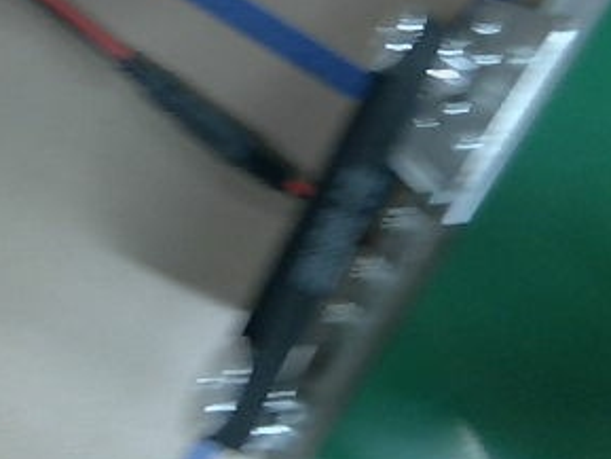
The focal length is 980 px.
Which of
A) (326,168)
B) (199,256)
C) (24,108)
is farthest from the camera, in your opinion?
(199,256)

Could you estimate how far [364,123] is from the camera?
0.253m

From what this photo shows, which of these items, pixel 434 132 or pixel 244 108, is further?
pixel 244 108

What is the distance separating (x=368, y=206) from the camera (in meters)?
0.251

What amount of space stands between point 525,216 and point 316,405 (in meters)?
0.069

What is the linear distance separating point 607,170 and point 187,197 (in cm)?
12.4

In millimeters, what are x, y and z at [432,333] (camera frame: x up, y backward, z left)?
(-25, -244, -31)

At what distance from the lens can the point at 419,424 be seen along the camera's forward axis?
0.251 meters

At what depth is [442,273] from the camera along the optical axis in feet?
0.788

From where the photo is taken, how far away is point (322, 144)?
299 millimetres

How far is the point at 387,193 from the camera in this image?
0.253 metres

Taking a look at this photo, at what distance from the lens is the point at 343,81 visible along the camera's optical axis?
294 mm

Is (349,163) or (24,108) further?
(24,108)

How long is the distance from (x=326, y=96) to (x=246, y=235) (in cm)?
5.0

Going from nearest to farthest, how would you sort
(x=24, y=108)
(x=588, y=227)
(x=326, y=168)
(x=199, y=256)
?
(x=588, y=227)
(x=326, y=168)
(x=24, y=108)
(x=199, y=256)

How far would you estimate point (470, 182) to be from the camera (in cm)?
23.7

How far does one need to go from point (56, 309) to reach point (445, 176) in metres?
0.132

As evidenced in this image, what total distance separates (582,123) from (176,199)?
4.87 inches

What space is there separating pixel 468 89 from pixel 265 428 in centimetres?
10.0

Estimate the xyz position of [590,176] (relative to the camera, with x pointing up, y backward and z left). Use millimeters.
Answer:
(13, -238, -68)

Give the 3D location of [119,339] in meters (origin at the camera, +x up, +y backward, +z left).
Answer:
(-0.034, -0.309, 0.059)

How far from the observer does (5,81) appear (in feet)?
0.917

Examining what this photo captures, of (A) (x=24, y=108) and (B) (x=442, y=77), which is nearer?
(B) (x=442, y=77)
